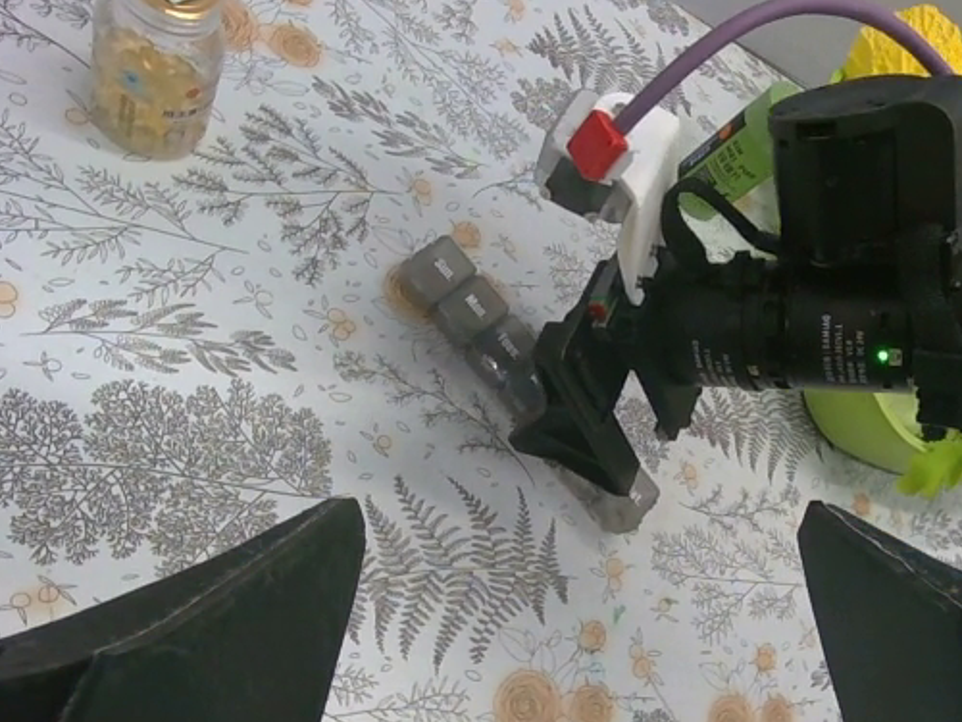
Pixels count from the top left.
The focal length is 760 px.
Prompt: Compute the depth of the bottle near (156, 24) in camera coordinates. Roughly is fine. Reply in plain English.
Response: 0.30m.

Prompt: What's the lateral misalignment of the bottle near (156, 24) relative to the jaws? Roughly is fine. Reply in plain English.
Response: Probably 0.18m left.

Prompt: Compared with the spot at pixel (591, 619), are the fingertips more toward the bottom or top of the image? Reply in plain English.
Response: The fingertips are closer to the top edge than the spot at pixel (591, 619).

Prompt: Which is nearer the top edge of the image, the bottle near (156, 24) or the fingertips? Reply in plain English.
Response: The bottle near (156, 24) is nearer the top of the image than the fingertips.

